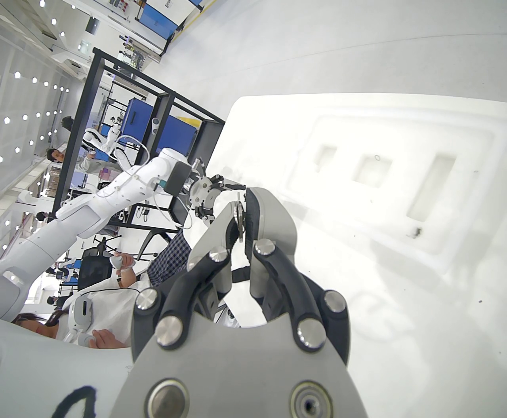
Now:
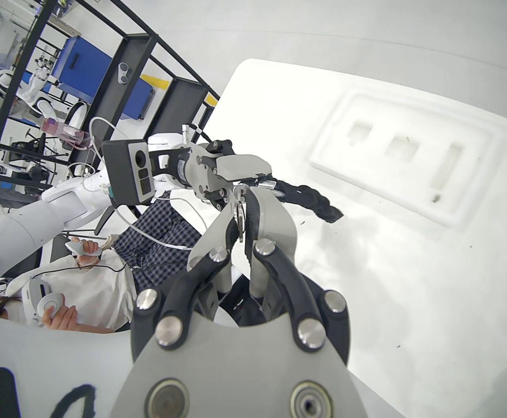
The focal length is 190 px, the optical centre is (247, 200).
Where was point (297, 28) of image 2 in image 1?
[313, 50]
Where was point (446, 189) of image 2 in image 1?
[431, 219]
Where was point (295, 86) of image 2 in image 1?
[273, 117]
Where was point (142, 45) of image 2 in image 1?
[166, 101]
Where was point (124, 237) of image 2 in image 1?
[155, 263]
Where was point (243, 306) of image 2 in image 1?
hidden
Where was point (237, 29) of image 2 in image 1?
[260, 65]
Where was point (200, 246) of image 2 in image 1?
on the gripper
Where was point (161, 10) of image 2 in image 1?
[203, 62]
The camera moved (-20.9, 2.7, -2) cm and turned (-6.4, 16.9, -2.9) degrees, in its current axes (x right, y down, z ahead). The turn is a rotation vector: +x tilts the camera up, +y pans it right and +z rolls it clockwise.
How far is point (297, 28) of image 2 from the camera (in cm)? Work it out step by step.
In image 1: (313, 50)
Lens distortion: too large to triangulate
Depth ≈ 130.7 cm
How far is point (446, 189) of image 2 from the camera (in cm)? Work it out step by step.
In image 1: (431, 219)
Lens distortion: too large to triangulate
Depth ≈ 32.9 cm
